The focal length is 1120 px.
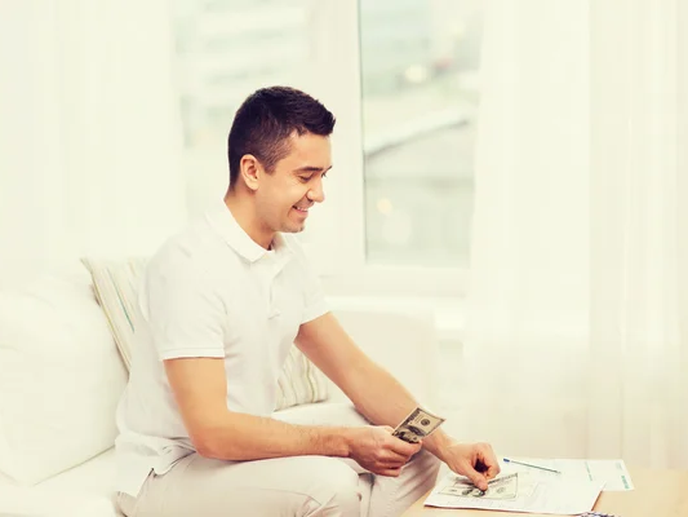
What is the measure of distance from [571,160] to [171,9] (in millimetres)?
1342

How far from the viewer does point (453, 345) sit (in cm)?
322

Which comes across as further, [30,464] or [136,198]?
[136,198]

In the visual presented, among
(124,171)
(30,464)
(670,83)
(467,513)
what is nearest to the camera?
(467,513)

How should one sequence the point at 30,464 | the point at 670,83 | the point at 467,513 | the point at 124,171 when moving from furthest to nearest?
the point at 124,171
the point at 670,83
the point at 30,464
the point at 467,513

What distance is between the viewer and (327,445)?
6.74 ft

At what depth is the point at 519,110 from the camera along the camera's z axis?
9.68ft

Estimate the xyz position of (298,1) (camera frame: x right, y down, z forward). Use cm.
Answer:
(-14, -80, 352)

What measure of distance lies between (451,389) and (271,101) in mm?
1340

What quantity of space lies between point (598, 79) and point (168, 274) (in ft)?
4.37

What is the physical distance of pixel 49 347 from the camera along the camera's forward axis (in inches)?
92.5

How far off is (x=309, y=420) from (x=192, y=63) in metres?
1.60

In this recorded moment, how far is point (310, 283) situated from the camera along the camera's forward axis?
2381 millimetres

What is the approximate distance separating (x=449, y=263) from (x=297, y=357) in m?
0.89

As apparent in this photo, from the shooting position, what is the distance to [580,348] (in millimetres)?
2996

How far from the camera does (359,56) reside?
3.51 m

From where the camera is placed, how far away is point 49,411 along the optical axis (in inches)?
91.0

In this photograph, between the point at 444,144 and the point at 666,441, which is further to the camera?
the point at 444,144

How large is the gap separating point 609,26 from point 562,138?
0.31m

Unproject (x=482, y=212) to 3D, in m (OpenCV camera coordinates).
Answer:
(0.37, -0.12, 2.99)

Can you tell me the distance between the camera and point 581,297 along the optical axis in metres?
2.97

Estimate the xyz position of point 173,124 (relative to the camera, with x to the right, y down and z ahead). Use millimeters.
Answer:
(-526, -412, 3465)

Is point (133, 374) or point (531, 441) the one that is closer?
point (133, 374)
